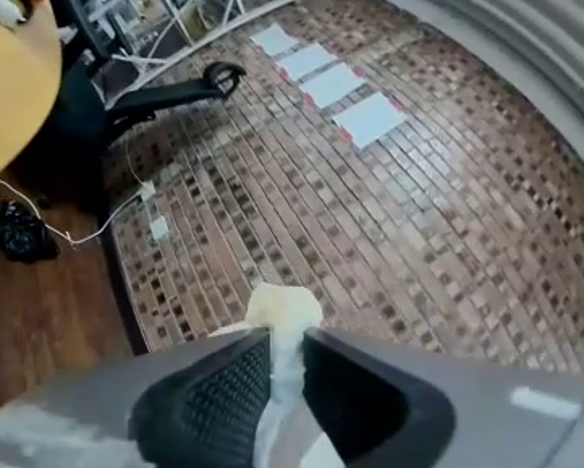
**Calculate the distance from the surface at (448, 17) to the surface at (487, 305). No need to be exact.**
The distance is about 187 centimeters.

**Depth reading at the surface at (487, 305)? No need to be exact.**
Roughly 80 centimeters.

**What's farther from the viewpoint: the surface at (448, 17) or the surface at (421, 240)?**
The farther one is the surface at (448, 17).

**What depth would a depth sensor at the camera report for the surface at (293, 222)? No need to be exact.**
Roughly 100 centimeters.

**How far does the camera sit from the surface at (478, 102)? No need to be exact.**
Estimated at 100 centimeters.

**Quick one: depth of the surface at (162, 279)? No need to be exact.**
About 102 centimeters.

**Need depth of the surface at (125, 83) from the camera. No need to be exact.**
The depth is 143 centimeters.

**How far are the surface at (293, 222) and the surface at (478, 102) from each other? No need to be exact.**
Approximately 115 centimeters.

